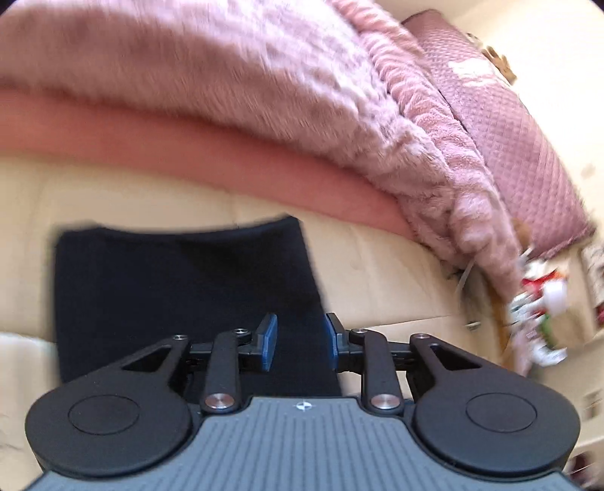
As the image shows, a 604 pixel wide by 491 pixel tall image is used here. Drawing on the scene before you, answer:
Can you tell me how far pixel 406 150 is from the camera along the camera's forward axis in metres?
0.428

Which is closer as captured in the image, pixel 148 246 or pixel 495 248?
pixel 148 246

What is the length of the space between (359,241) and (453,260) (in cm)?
30.2

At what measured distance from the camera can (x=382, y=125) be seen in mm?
413

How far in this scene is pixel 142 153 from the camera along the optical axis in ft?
0.757

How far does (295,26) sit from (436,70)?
1.390 metres

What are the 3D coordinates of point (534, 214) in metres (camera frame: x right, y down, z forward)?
(1.008, -0.148, 0.883)

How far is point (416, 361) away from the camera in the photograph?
83 millimetres

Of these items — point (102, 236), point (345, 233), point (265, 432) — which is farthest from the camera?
point (345, 233)

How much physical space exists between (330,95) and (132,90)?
9.44 inches

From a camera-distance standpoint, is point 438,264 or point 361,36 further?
point 361,36

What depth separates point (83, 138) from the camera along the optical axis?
192 millimetres

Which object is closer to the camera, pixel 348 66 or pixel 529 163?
pixel 348 66

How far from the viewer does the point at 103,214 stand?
19.1cm

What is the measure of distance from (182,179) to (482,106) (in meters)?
1.568

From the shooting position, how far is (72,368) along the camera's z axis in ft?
0.431

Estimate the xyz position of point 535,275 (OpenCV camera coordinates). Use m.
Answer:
(0.923, 0.102, 0.807)

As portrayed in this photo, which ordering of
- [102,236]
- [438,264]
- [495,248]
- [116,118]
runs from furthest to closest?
[438,264] → [495,248] → [116,118] → [102,236]

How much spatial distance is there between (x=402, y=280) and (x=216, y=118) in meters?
0.352

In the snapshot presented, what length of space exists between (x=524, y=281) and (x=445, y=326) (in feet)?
1.920

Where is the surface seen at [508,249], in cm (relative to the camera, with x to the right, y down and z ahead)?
(42.3, 0.2, 45.5)

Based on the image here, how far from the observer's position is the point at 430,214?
1.619ft

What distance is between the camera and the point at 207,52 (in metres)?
0.223
